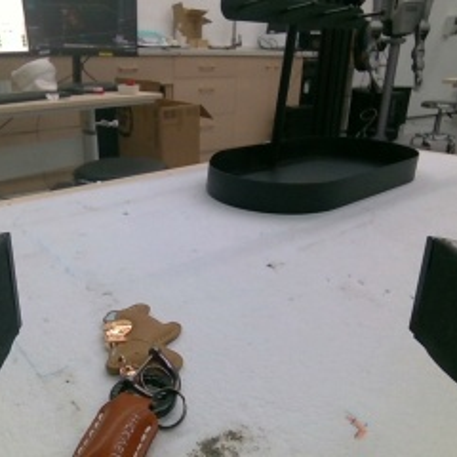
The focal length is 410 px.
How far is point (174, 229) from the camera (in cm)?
35.4
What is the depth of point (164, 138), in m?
2.341
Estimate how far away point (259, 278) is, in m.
0.273
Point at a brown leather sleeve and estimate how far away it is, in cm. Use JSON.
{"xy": [120, 433], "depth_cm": 14.3}
